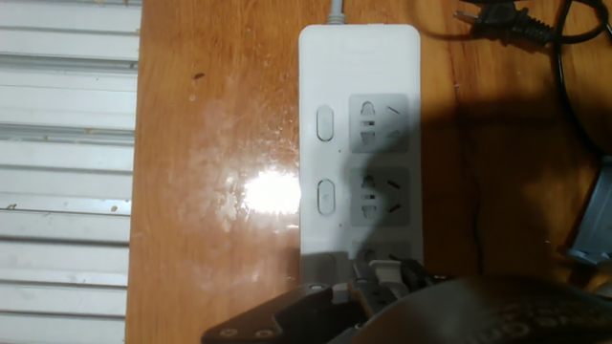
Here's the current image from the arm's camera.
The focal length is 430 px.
**Question:** After a horizontal flip of the picture, which one should I tell a viewer is the rightmost, the socket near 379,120 or the small black plug near 502,20?
(A) the small black plug
(B) the socket
**Answer:** (B) the socket

**Question:** To set a sponge in the opposite half of the image from the small black plug near 502,20, should the robot put it in the left or right half?
(A) right
(B) left
**Answer:** (B) left

**Question:** In top-left-origin pixel coordinates, would checking whether the y of the socket exceeds the y of the white plug near 360,58 return true?
(A) no
(B) yes
**Answer:** (B) yes

**Question:** Suppose the right arm holds the socket and the left arm holds the white plug near 360,58, each across its width. Which arm has its fingers closer together, left arm or right arm?
(A) right arm
(B) left arm
**Answer:** (A) right arm

**Question:** If fog creeps into the image from the top edge, which of the white plug near 360,58 or the socket is swallowed first?
(A) the socket
(B) the white plug
**Answer:** (B) the white plug

